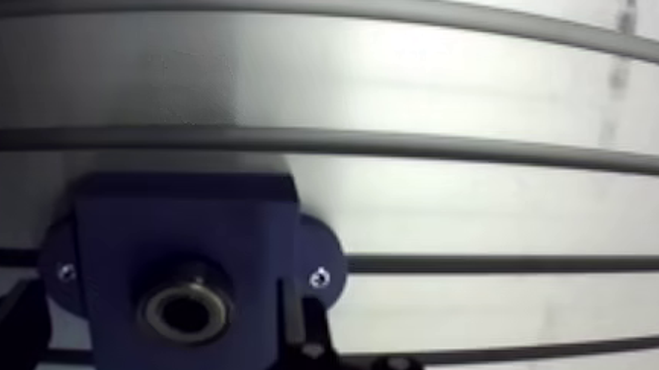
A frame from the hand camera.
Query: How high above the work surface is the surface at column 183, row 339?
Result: 1.3 inches
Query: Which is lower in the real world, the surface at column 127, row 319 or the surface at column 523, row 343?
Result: the surface at column 523, row 343
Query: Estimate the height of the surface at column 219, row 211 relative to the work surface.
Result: 0.9 inches
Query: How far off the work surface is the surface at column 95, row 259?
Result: 1.0 inches
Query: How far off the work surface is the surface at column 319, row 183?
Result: 0.0 inches
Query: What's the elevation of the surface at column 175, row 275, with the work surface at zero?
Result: 1.3 inches
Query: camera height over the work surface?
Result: 7.8 inches
